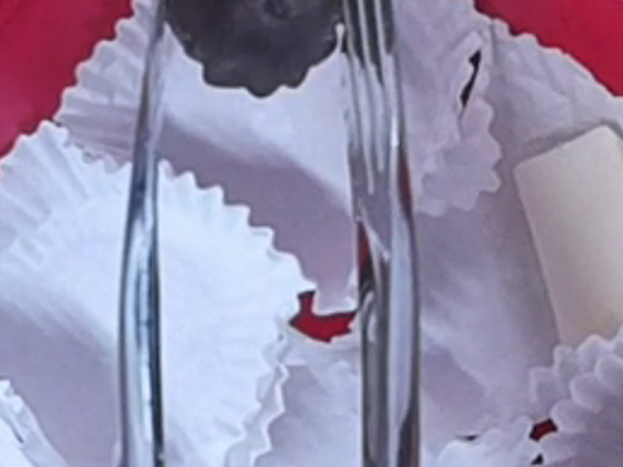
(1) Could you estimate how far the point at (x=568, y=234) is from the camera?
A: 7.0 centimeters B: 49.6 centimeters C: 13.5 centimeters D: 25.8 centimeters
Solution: C: 13.5 centimeters
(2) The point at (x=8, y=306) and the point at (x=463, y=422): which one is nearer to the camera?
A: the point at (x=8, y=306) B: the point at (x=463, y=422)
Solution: B: the point at (x=463, y=422)
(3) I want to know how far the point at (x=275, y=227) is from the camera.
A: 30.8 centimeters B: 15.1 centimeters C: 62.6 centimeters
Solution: B: 15.1 centimeters
